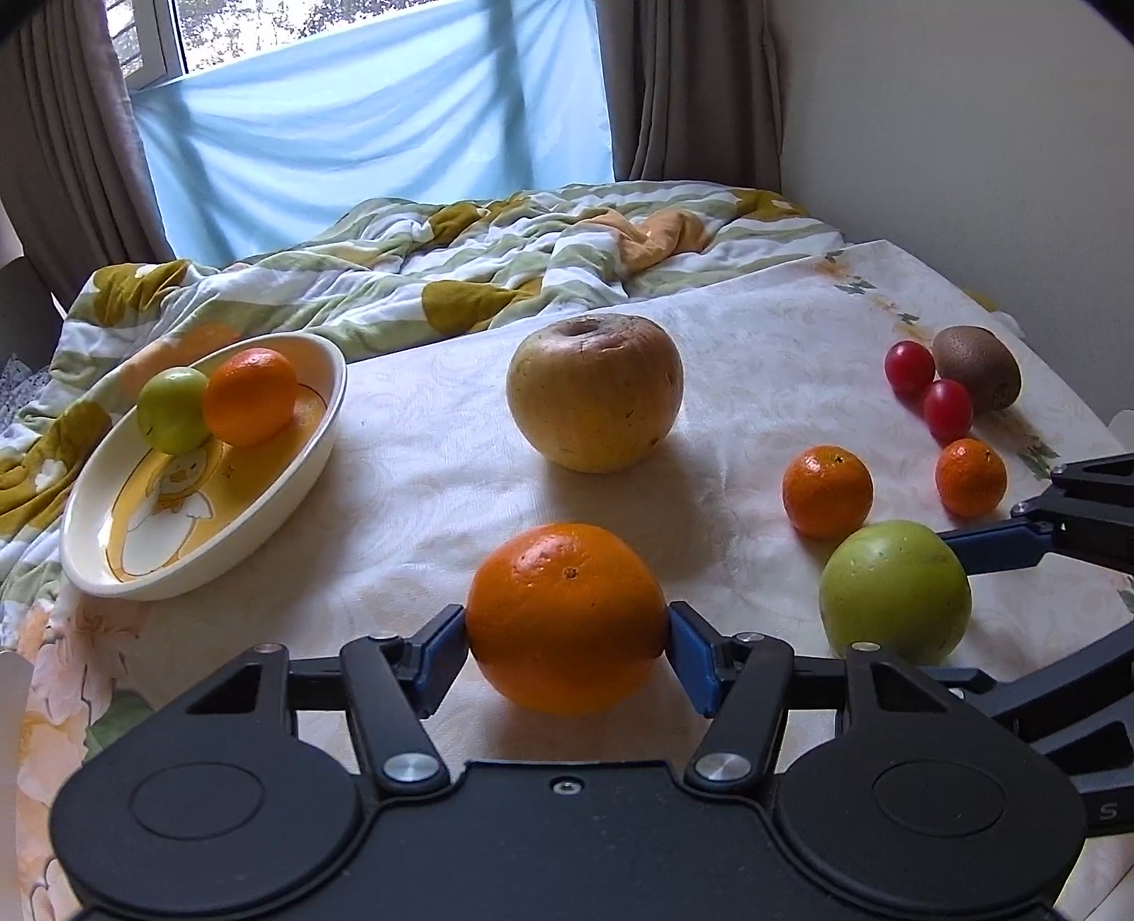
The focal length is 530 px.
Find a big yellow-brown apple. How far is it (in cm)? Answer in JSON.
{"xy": [596, 385], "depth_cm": 18.3}
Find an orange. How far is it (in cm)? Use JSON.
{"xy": [565, 612], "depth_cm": 12.2}
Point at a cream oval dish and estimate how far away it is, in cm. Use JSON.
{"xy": [151, 523], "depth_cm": 22.1}
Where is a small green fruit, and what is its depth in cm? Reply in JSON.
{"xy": [891, 586], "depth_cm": 12.4}
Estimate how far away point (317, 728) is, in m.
0.152
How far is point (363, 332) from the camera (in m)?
0.641
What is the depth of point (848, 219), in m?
0.931
